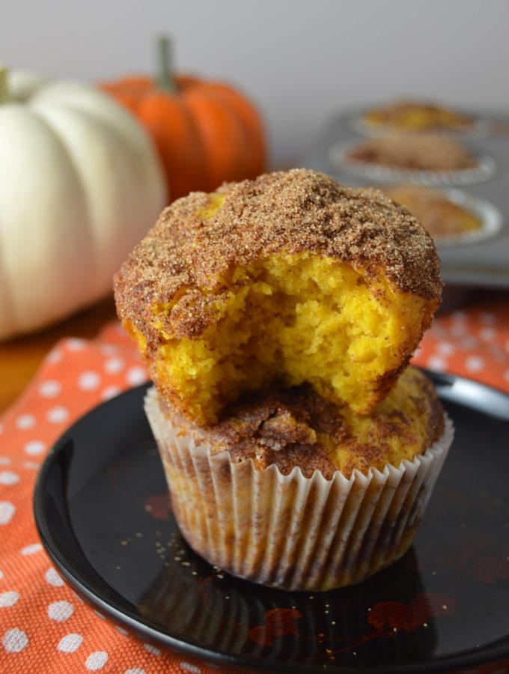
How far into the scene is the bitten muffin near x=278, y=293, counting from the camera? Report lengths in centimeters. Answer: The camera is 26.9 cm from the bitten muffin near x=278, y=293.
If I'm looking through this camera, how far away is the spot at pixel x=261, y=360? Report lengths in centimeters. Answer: About 27.9 cm.
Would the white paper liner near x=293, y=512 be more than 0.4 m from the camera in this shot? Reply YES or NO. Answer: NO
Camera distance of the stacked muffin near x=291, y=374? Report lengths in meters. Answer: It's about 0.280 m away.
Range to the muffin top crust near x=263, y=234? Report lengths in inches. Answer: Around 10.1 in.
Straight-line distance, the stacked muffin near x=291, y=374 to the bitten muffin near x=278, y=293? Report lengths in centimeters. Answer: About 2.2 cm.
